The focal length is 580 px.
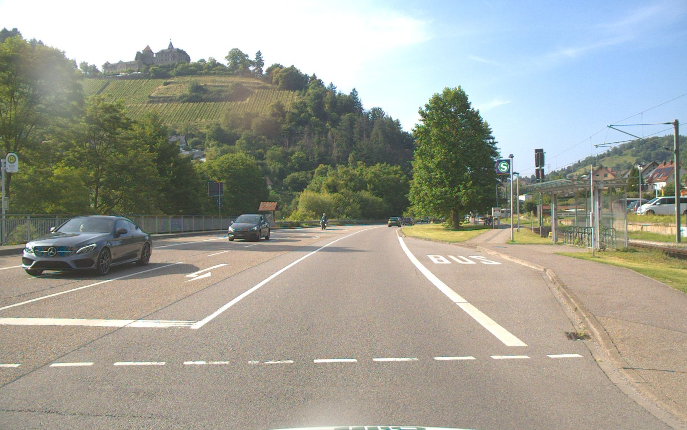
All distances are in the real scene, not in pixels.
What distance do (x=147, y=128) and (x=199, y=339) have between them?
53.5 meters

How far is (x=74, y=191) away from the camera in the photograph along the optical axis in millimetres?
31242

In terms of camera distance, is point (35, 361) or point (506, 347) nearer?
point (35, 361)

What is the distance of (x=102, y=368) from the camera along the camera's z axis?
5786 mm

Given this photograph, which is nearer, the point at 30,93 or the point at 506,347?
the point at 506,347

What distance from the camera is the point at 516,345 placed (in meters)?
7.07

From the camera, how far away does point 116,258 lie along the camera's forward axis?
14552mm

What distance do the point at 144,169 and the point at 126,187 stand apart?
1832mm

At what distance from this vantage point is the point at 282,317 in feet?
28.9

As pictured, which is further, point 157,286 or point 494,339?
point 157,286

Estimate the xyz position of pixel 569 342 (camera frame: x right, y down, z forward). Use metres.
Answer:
(2.77, 1.57, 7.29)

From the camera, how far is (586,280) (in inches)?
539

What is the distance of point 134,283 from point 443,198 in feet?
164

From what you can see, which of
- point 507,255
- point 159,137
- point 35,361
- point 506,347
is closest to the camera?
point 35,361

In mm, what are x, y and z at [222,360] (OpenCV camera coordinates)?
(-1373, 1530, 6249)

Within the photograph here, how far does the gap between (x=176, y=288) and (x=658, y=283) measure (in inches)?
407

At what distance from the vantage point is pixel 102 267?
14308mm

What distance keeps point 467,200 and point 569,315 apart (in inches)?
2035

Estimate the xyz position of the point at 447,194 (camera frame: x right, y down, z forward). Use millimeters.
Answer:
(10466, -1752, 61354)

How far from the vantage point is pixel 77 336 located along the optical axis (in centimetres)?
729

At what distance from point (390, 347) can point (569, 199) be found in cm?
2536

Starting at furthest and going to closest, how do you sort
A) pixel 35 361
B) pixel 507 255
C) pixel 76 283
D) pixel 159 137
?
pixel 159 137
pixel 507 255
pixel 76 283
pixel 35 361

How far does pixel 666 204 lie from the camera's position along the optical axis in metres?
53.5
